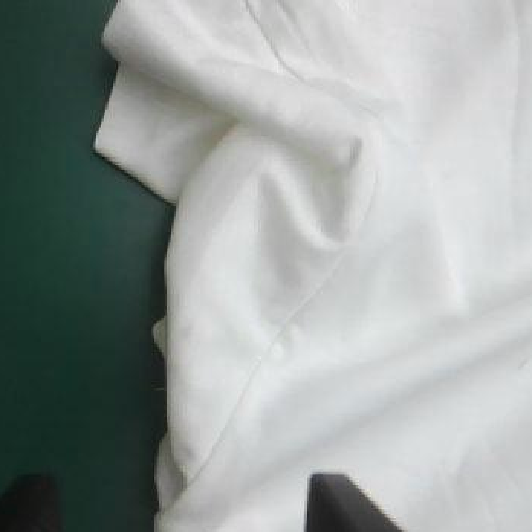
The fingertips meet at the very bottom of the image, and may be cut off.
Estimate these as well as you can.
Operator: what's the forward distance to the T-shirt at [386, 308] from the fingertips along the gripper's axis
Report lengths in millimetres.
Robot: 136mm
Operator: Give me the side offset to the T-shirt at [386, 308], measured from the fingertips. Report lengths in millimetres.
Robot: right by 68mm
